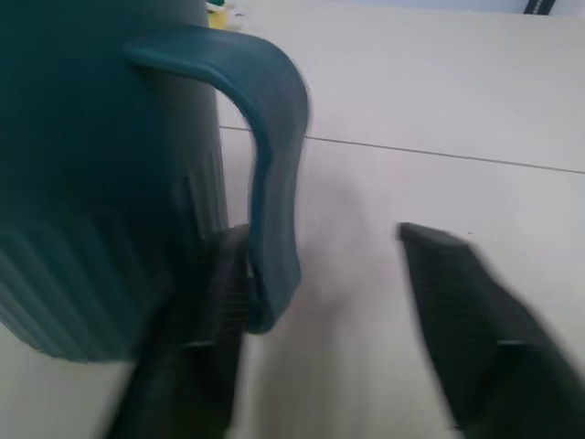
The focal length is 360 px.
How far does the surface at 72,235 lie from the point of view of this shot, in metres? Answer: 0.074 metres
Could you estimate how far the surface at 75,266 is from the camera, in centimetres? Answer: 7.9 centimetres
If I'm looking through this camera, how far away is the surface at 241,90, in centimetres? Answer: 5.7 centimetres
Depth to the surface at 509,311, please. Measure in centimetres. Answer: 6.4 centimetres
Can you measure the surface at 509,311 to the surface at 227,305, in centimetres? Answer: 5.0 centimetres
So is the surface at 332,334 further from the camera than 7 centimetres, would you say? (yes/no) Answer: Yes
